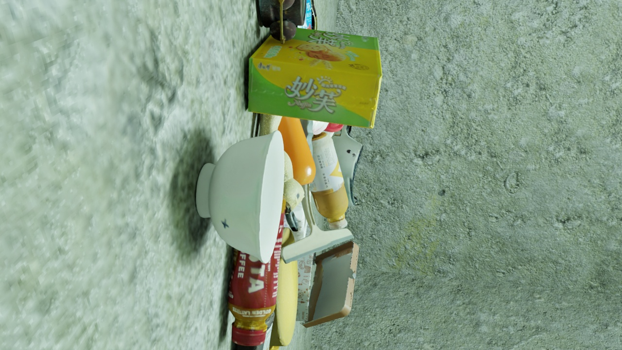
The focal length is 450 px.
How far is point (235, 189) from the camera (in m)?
0.369
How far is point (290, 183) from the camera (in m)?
0.566
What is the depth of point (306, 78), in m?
0.572
